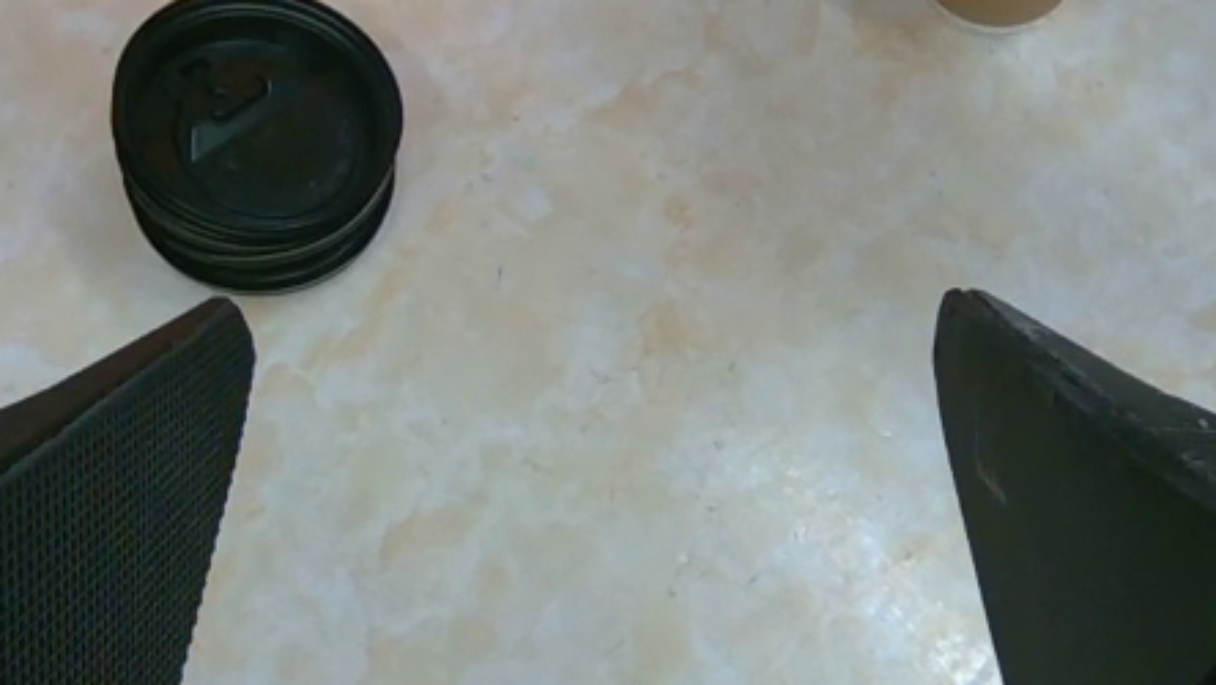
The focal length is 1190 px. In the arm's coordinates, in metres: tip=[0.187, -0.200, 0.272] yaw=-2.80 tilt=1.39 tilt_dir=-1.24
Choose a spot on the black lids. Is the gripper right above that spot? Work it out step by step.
Black lids: pixel (256, 135)
Spot straight below the gripper: (519, 632)
Offset right in the image ~ -0.095 m
Offset up in the image ~ 0.146 m
Image right, in the arm's axes = (cos(yaw), sin(yaw)) = (cos(-2.80), sin(-2.80)) = (-0.942, -0.335)
Image up, in the arm's axes = (-sin(yaw), cos(yaw)) = (0.335, -0.942)
Move = offset right * image right + offset up * image up = -0.095 * (-0.942, -0.335) + 0.146 * (0.335, -0.942) = (0.138, -0.106) m
Goal = tip + move = (0.187, -0.200) + (0.138, -0.106) = (0.325, -0.306) m
Length of the move = sqrt(0.138**2 + (-0.106)**2) = 0.174 m
Lined up (within 0.02 m)? 0.174 >= 0.02, so no
